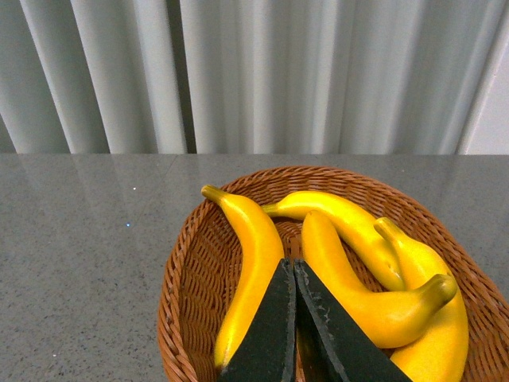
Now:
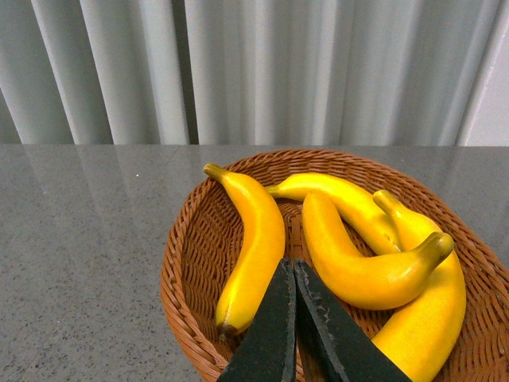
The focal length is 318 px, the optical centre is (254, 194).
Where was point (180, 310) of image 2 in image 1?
[177, 357]
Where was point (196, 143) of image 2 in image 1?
[193, 152]
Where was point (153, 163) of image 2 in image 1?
[150, 175]
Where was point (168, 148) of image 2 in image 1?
[165, 158]
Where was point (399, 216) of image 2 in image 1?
[401, 246]
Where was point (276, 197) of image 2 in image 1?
[275, 217]
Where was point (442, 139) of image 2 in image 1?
[443, 147]
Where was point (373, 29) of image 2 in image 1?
[373, 37]
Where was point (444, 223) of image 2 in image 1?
[445, 250]
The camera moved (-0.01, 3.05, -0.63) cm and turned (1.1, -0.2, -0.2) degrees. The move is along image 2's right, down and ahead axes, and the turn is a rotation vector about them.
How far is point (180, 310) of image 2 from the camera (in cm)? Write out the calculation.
Same point in image 1: (177, 357)
Lens distortion: small
Corrected for the turn = (177, 357) rotated by (-1.1, 0.2, 0.2) degrees = (177, 364)
Disparity in y = 364 − 310 = 54 px
Pixels from centre = 364 − 194 = 170 px
Depth = (focal length × move down − pixels from centre × move ahead) ÷ disparity = (318 × 3.05 − 170 × (-0.63)) ÷ 54 = (969.9 − (-107.1)) ÷ 54 = 1077 ÷ 54 = 19.9 cm
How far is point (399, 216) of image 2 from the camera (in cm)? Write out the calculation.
Same point in image 1: (401, 246)
Lens distortion: small
Corrected for the turn = (401, 246) rotated by (-1.1, 0.2, 0.2) degrees = (403, 253)
Disparity in y = 253 − 216 = 37 px
Pixels from centre = 253 − 194 = 59 px
Depth = (focal length × move down − pixels from centre × move ahead) ÷ disparity = (318 × 3.05 − 59 × (-0.63)) ÷ 37 = (969.9 − (-37.17)) ÷ 37 = 1007.07 ÷ 37 = 27.2 cm
